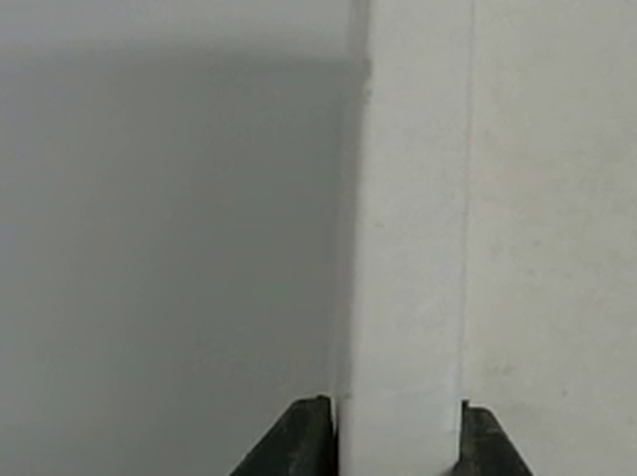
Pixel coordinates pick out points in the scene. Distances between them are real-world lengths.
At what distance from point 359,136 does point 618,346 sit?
5.9cm

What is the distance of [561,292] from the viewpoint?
0.505 feet

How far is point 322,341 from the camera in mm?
392

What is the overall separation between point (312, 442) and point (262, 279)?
0.280m

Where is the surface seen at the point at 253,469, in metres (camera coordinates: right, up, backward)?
(-0.007, -0.026, -0.109)

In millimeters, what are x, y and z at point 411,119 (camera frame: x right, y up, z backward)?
(12, 15, -125)

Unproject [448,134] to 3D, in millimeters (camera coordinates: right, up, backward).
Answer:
(17, 13, -124)

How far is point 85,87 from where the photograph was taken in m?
0.419

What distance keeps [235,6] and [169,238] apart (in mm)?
105

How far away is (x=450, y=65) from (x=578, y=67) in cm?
4.6

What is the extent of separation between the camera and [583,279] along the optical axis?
0.154 m

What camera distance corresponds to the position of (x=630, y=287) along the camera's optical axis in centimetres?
15.4

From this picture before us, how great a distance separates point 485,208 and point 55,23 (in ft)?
1.024

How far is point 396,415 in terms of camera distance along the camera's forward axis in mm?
116

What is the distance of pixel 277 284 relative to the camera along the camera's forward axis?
0.398 m

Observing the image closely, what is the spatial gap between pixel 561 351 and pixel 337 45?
0.291 metres

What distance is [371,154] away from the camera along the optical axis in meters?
0.124

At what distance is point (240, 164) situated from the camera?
411 mm
